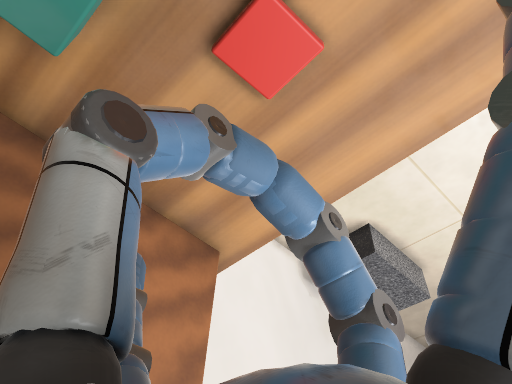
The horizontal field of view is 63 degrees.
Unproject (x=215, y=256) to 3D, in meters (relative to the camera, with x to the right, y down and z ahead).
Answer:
(-0.033, 0.053, 0.339)

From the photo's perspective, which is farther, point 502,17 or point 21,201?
point 21,201

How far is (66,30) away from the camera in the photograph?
180 mm

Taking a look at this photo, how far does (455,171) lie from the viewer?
126.7 cm

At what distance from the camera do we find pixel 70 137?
0.215 ft

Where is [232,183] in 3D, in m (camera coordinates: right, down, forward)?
(-0.006, -0.002, 0.104)

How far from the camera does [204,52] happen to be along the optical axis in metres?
0.231

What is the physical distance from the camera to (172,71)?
240 millimetres

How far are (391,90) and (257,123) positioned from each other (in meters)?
0.082

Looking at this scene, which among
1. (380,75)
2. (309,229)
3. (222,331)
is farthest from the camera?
(222,331)

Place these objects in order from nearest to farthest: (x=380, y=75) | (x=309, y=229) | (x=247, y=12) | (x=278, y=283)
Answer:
(x=309, y=229) < (x=247, y=12) < (x=380, y=75) < (x=278, y=283)

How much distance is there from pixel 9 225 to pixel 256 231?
17.0 cm

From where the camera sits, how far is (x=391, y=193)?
1337 millimetres

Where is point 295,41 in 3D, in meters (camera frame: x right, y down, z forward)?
(0.021, -0.079, 0.217)

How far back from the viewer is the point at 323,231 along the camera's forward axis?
0.113 metres

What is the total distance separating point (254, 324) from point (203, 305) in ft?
3.092

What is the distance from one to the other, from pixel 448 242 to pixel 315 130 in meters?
1.401

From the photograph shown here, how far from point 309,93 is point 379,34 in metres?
0.049

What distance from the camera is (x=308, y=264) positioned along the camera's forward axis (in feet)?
0.380

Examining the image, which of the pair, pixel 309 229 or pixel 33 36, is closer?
pixel 309 229

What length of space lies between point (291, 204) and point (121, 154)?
55mm

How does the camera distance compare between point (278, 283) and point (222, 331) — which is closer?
point (222, 331)

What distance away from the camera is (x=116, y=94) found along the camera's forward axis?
0.244 feet
